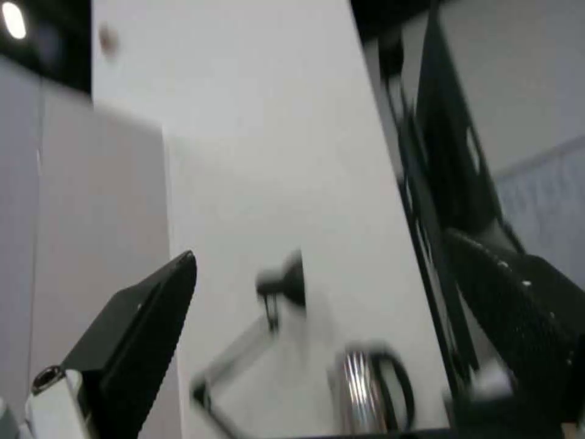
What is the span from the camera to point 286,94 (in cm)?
106.6

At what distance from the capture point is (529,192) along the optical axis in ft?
7.578

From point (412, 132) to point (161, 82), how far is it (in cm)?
103.2

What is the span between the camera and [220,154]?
1.116 m

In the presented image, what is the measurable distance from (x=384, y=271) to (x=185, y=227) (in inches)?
28.59

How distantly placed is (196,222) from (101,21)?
0.996 meters

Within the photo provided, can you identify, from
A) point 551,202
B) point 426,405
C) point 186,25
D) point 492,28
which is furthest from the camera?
point 492,28

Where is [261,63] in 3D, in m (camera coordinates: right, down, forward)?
(-0.118, -0.448, 1.112)

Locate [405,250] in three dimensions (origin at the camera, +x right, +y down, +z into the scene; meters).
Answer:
(0.335, 0.064, 0.877)

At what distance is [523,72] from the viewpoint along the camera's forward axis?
2.596 meters

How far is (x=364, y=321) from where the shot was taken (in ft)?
2.922

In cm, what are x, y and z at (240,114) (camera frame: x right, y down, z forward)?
(-19.6, -30.2, 111.2)

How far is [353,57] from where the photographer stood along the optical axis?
1.006 meters

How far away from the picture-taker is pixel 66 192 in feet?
3.031

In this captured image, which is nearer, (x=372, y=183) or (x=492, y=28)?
(x=372, y=183)

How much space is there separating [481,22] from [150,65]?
9.709 ft

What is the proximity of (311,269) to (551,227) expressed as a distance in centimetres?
231.4

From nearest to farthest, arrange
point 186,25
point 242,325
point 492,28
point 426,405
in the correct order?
point 426,405 < point 242,325 < point 186,25 < point 492,28

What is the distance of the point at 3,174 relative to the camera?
0.823m

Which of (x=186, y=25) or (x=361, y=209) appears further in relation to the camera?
(x=186, y=25)

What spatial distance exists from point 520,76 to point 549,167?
0.719 m

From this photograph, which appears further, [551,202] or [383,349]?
[551,202]

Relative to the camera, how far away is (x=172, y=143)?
119.5 centimetres
